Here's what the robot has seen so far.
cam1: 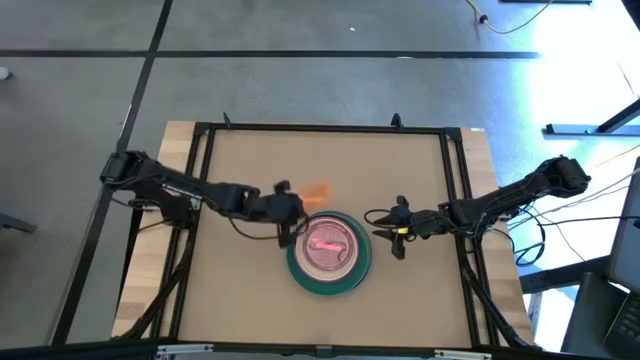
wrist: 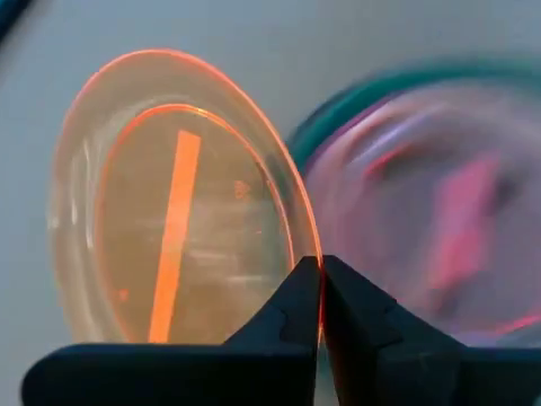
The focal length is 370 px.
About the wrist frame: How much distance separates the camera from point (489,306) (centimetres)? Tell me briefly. I'd say 19.3 centimetres.
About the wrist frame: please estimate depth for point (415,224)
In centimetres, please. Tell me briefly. I'd estimate 21.6 centimetres.
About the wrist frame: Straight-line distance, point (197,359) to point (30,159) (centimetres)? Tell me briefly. Close to 34.8 centimetres.
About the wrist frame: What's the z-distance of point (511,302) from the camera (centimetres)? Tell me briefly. Estimated at 19.1 centimetres.
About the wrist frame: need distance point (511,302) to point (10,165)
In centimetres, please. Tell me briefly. They're about 38.5 centimetres apart.
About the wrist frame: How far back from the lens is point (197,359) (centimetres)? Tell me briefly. I'd estimate 3.5 centimetres.
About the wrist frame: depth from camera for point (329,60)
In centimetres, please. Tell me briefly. I'd say 30.3 centimetres.
